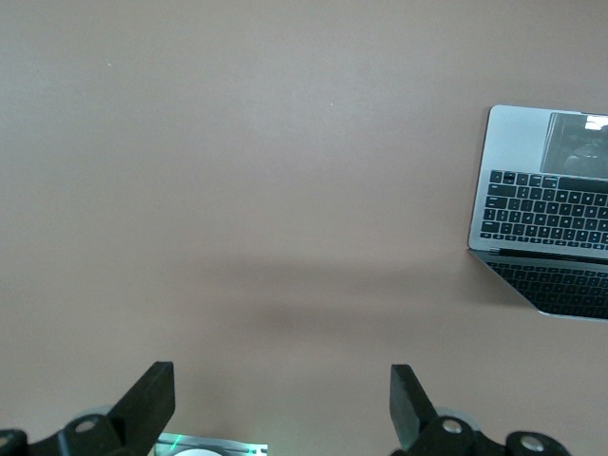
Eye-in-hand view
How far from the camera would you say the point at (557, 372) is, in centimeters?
58.7 cm.

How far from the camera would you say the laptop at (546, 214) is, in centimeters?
53.9 cm.

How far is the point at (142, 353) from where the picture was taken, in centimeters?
60.7 cm.

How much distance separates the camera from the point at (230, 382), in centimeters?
61.0 cm.

